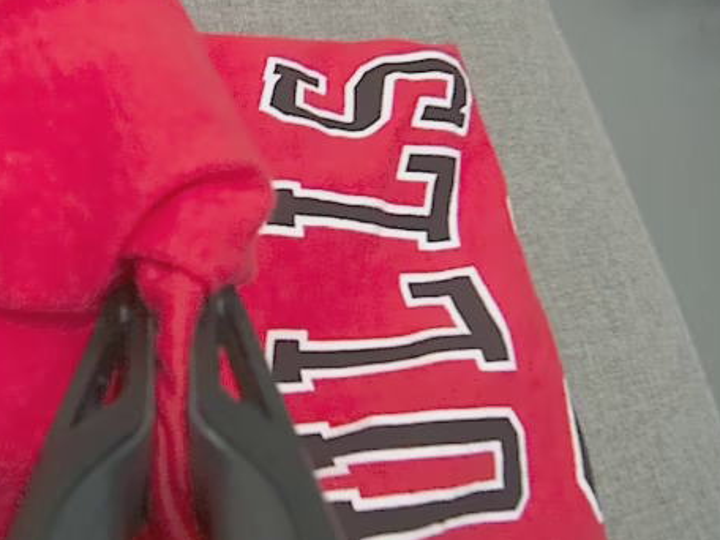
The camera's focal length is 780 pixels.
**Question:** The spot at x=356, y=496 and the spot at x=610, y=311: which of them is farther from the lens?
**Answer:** The spot at x=610, y=311.

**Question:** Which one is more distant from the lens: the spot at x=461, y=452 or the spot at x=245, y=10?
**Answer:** The spot at x=245, y=10.

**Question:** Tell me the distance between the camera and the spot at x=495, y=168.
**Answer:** 20.2 cm.

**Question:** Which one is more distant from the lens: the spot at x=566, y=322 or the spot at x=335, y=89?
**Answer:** The spot at x=566, y=322.

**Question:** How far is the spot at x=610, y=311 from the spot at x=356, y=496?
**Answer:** 10.0 cm.

